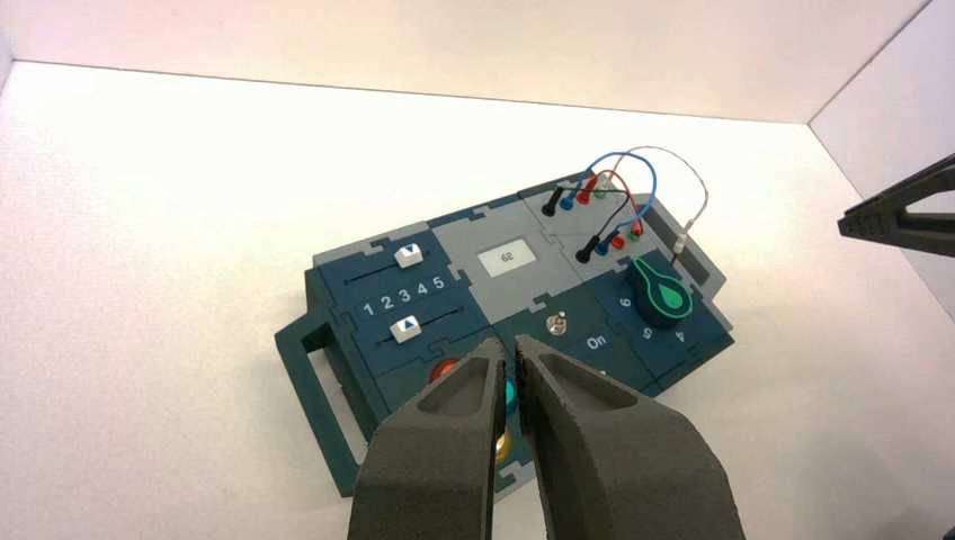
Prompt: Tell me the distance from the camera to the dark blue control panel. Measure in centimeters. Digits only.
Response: 36.6

